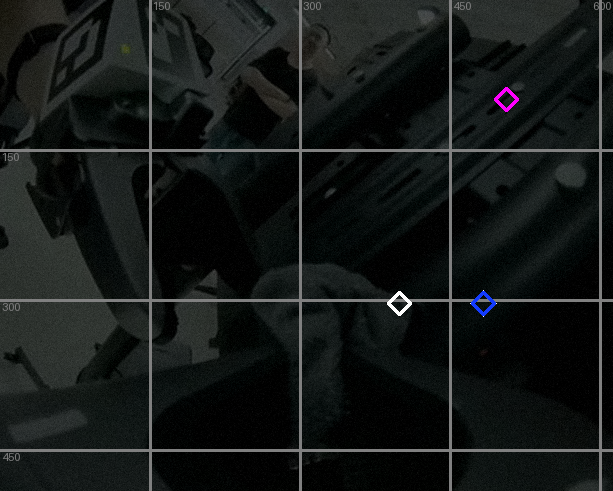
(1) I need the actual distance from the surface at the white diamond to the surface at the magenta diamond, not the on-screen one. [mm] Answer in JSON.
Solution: {"answer_mm": 195}
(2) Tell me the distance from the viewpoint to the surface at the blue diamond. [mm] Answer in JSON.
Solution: {"answer_mm": 89}
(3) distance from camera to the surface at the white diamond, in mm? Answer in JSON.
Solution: {"answer_mm": 111}
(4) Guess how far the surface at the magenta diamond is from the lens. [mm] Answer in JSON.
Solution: {"answer_mm": 152}
